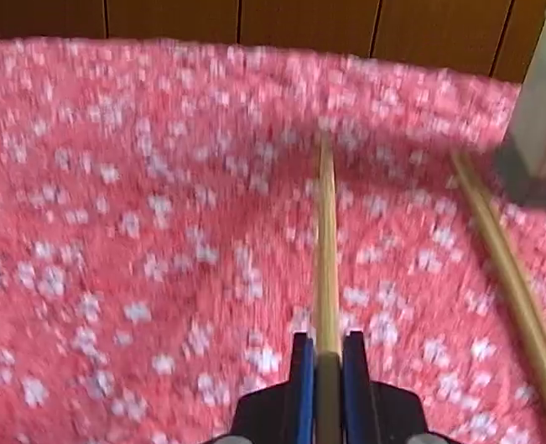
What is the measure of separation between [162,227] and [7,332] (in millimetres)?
90

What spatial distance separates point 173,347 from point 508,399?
0.137m

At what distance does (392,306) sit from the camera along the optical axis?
0.219 metres

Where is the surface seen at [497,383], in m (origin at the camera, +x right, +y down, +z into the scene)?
(0.092, 0.067, 0.191)

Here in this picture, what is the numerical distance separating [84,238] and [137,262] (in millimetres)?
32

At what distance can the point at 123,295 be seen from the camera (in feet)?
0.701

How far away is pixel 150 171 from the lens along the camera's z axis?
274 mm

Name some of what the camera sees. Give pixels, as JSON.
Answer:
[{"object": "bamboo chopstick", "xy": [325, 247]}]

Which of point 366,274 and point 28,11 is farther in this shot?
point 28,11

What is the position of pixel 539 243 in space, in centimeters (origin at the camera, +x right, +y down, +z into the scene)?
(14.4, 1.2, 25.3)

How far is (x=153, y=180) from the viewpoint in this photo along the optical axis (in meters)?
0.269

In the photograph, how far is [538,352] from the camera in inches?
7.78

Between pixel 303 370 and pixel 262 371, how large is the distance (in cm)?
9.4

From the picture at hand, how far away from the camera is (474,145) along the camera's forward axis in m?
0.313

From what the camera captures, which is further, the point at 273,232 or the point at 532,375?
the point at 273,232

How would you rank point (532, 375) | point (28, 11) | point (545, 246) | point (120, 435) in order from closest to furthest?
point (120, 435) < point (532, 375) < point (545, 246) < point (28, 11)

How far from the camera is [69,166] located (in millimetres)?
273

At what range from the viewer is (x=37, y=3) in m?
1.290
